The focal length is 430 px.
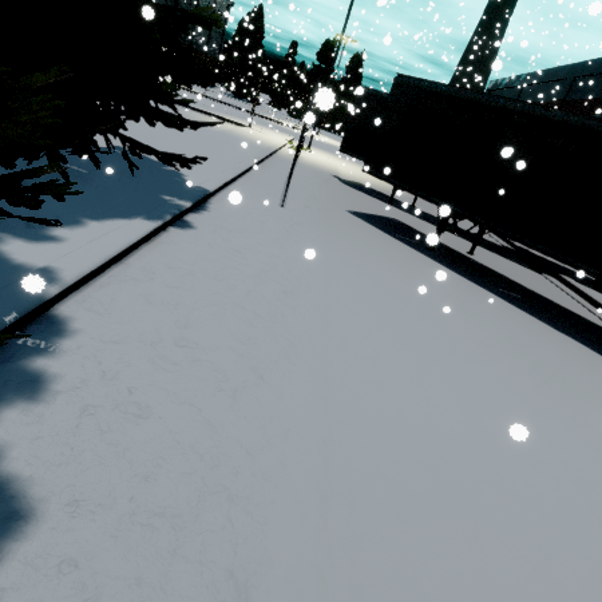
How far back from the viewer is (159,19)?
7649 mm

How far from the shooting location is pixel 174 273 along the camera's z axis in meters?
5.77

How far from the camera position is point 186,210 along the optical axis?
321 inches

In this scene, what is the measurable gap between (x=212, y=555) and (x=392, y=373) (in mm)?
3365

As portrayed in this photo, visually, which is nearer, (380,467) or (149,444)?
(149,444)

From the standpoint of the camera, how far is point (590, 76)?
2944 cm

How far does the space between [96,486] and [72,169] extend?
23.3ft

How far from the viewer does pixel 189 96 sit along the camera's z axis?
4100 cm

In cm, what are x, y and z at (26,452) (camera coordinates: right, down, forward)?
(-174, 97, 270)

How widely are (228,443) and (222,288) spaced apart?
285cm

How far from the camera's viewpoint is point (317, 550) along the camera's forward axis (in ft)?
9.21

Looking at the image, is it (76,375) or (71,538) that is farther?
(76,375)

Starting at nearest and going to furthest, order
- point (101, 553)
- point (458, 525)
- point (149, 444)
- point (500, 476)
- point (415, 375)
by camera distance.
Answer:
1. point (101, 553)
2. point (149, 444)
3. point (458, 525)
4. point (500, 476)
5. point (415, 375)

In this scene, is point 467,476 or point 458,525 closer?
point 458,525

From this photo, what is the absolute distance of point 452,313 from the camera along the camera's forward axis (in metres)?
8.25

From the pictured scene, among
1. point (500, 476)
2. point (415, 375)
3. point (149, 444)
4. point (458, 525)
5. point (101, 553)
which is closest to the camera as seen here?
point (101, 553)

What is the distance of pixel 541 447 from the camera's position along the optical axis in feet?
15.8

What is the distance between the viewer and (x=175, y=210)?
763 centimetres

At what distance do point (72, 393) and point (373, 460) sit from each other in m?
2.55

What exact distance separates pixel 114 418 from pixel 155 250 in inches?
139

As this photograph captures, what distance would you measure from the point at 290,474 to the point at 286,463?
0.11 metres

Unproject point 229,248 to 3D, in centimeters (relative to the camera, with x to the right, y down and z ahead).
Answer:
(-120, -87, 732)

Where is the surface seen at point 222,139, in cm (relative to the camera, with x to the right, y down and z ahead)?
(-331, -681, 1873)
